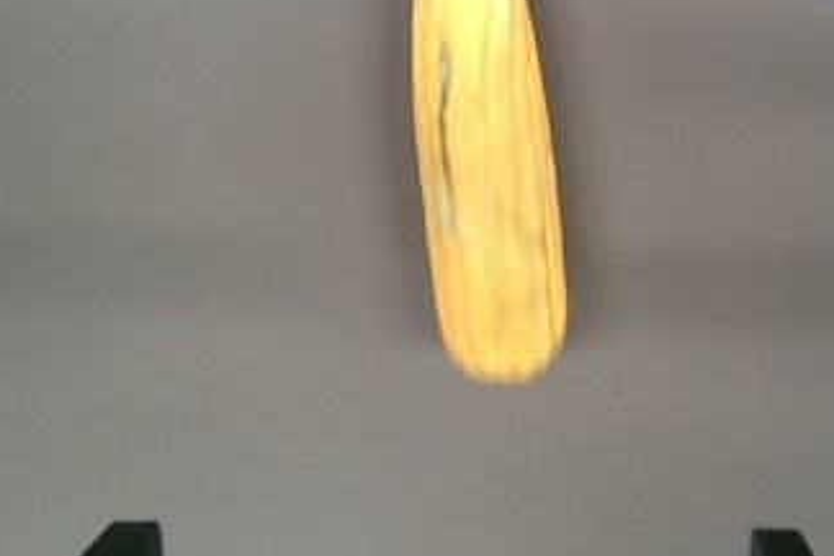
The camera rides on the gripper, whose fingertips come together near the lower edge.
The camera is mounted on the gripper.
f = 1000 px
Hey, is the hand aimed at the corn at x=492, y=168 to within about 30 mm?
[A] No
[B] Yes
A
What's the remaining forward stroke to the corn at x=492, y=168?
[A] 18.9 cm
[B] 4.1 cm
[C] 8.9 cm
A
